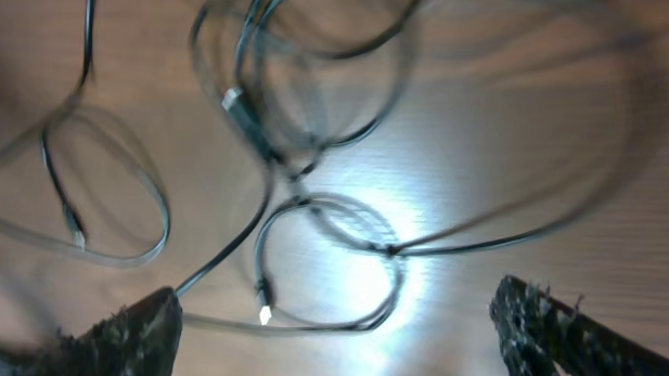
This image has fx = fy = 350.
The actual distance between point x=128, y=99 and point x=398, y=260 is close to 257 millimetres.
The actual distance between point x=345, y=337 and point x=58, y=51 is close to 352 millimetres.
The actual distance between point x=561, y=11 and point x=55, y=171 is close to 449 millimetres.
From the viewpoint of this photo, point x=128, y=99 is 290 millimetres away.
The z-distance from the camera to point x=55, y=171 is 357 millimetres.
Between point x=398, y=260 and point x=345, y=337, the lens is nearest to point x=398, y=260.
